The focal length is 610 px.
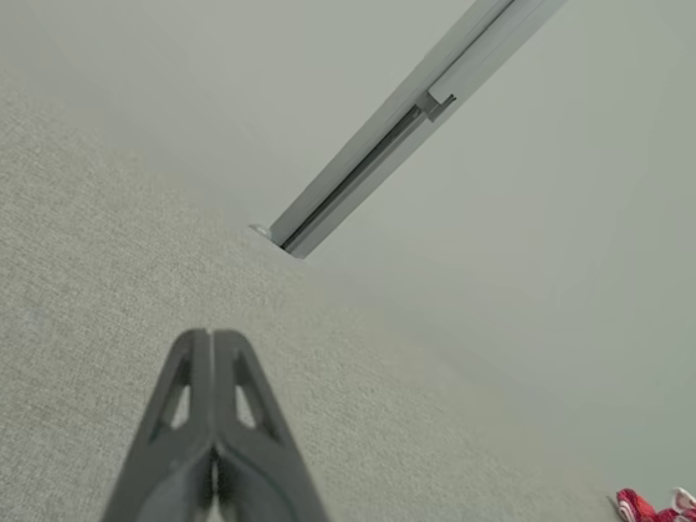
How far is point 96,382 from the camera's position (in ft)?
0.709

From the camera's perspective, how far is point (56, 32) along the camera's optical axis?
0.652 meters

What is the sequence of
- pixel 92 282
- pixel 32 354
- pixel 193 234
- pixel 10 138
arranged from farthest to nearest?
pixel 193 234 → pixel 10 138 → pixel 92 282 → pixel 32 354

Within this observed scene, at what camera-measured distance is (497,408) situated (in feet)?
1.771

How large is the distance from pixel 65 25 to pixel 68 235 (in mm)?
491

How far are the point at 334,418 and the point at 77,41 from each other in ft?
1.839

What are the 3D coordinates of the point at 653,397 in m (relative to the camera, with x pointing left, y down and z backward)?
(-0.443, 0.204, -0.984)

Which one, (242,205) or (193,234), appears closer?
(193,234)

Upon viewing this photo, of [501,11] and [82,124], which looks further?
[501,11]

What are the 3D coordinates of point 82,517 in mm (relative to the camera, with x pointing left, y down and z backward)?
(83, 81, -175)

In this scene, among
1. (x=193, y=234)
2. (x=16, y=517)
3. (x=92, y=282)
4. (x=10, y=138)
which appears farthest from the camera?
(x=193, y=234)

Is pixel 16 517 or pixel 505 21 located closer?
pixel 16 517

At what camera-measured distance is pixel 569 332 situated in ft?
3.002

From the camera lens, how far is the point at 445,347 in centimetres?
91.2

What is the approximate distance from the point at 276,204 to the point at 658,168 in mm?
450

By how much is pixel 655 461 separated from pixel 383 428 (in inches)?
34.53

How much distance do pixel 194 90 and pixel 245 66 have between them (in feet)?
0.214

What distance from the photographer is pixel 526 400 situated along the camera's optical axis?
0.975 metres

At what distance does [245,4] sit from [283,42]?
58 mm

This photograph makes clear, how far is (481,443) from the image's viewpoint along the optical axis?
447 mm

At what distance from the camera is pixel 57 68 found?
0.669 metres

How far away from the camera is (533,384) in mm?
960

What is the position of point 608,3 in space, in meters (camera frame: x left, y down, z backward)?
(-0.261, -0.264, -0.700)
